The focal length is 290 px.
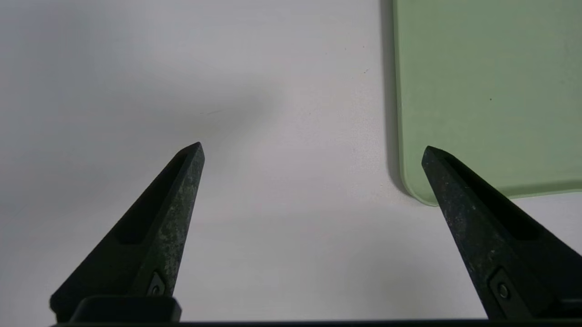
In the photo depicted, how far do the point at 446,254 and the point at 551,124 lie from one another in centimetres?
14.9

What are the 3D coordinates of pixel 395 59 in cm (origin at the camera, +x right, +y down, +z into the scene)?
(8.6, -8.7, 24.0)

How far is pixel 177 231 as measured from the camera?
9.2 cm

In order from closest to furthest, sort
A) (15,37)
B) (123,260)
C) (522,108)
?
(123,260)
(15,37)
(522,108)

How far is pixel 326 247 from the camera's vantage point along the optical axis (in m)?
0.25

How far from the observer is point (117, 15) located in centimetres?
22.1

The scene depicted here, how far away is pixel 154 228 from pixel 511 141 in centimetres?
29.6

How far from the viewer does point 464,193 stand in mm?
92

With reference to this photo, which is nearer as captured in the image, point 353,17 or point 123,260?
point 123,260

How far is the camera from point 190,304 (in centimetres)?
24.9

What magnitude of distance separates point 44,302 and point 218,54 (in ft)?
0.81

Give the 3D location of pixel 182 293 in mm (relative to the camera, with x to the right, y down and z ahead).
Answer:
(-92, 109, 247)

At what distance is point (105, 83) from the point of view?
0.23 metres

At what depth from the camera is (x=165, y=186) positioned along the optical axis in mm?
94

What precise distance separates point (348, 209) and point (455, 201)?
15.6 cm

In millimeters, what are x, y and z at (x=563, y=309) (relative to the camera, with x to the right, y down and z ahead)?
(58, 31, 62)

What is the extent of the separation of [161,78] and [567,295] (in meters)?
0.25

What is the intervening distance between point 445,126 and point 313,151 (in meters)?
0.12

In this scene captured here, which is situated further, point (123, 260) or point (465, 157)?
point (465, 157)

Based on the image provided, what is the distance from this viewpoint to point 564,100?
0.847ft

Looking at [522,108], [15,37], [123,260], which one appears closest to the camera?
[123,260]

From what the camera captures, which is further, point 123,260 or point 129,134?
point 129,134

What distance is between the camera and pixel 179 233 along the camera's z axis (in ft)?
0.31
